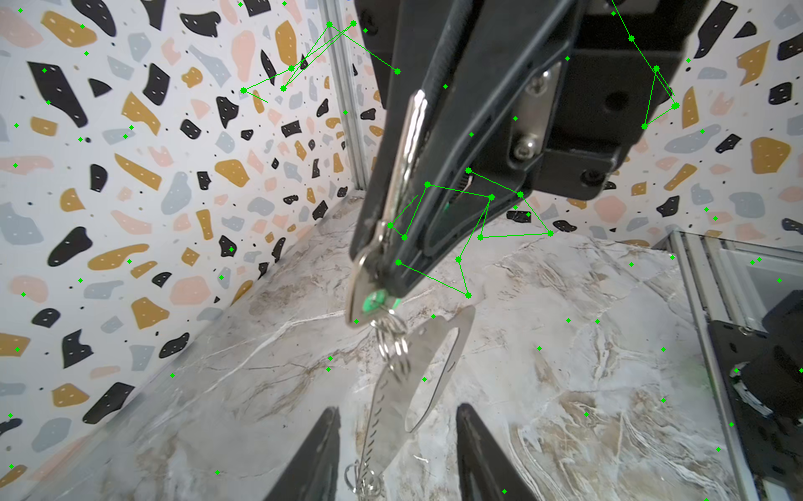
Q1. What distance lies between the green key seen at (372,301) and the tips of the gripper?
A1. 0.049 m.

